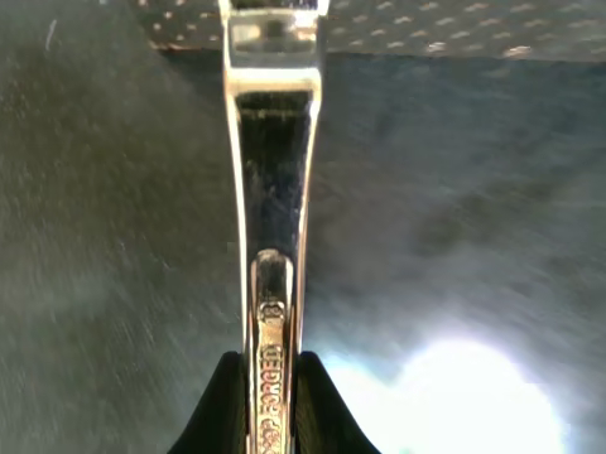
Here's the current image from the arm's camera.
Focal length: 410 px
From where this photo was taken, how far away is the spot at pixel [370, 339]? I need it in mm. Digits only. 287
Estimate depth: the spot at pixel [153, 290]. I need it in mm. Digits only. 294
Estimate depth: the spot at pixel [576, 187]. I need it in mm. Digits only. 292
